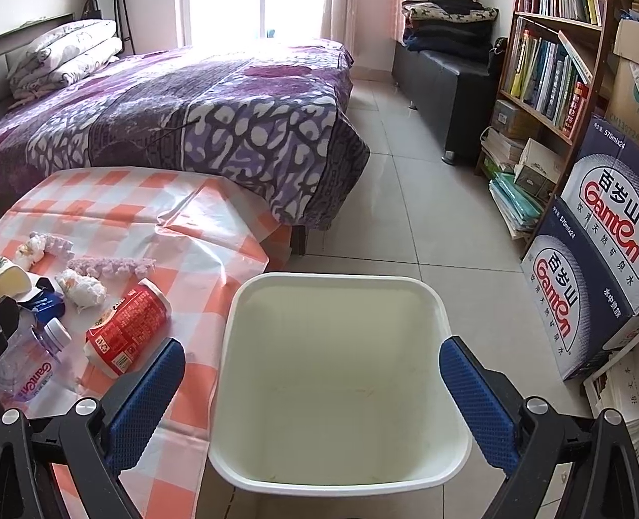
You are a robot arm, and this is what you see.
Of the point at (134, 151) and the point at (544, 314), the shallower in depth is the point at (134, 151).
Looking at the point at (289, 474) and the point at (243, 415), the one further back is the point at (289, 474).
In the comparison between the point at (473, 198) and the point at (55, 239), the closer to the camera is the point at (55, 239).
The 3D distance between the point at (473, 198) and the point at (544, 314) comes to 0.503 meters.
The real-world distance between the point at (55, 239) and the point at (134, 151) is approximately 0.267 meters.
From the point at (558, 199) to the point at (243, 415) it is 0.775 meters.
